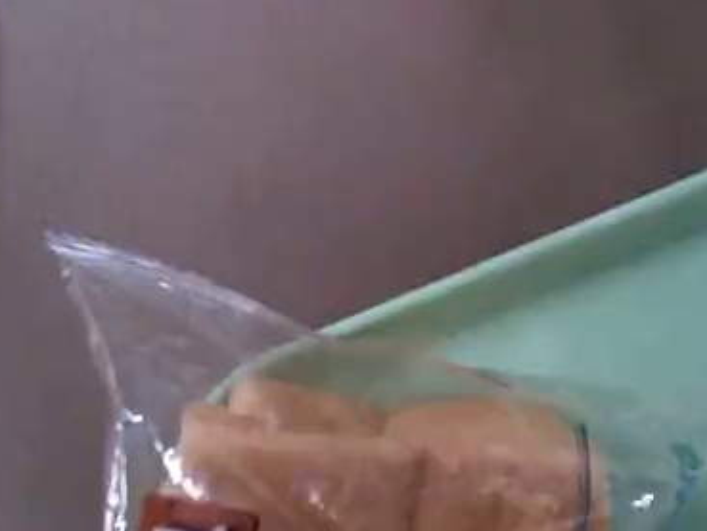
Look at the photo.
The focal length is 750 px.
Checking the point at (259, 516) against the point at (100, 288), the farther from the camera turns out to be the point at (100, 288).
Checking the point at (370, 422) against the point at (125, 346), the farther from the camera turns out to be the point at (125, 346).
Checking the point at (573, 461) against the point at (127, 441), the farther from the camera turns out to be the point at (127, 441).
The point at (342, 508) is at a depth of 11.4 cm.
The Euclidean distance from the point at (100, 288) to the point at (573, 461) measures 11.7 cm.
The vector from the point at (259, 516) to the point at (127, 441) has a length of 7.0 cm.
